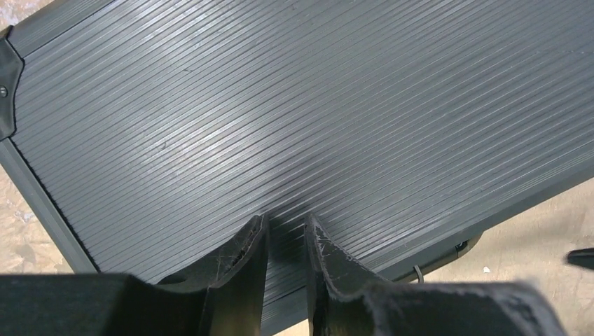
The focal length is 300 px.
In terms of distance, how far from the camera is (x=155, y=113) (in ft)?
0.478

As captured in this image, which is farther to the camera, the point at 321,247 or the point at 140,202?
the point at 140,202

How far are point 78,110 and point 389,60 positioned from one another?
0.499 feet

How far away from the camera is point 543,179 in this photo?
0.477 feet

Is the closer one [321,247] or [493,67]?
[321,247]

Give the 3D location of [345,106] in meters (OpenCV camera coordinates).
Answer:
(0.021, -0.031, 0.143)

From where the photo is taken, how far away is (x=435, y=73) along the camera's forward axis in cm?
14.0

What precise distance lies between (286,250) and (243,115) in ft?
0.230

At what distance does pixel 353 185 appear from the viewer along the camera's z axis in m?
0.148

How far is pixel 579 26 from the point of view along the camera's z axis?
0.133 metres

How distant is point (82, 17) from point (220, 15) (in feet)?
0.215

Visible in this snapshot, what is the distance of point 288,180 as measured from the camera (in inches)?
5.83

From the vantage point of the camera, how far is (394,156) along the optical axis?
0.477ft

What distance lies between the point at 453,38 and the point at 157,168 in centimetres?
15.4

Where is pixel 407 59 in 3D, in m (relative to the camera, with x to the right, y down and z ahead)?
(0.049, -0.052, 0.139)

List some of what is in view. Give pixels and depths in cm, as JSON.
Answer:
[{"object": "ribbed lid", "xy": [315, 105], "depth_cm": 14.3}]

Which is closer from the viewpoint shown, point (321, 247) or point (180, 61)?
point (321, 247)

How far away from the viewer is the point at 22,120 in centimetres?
14.7
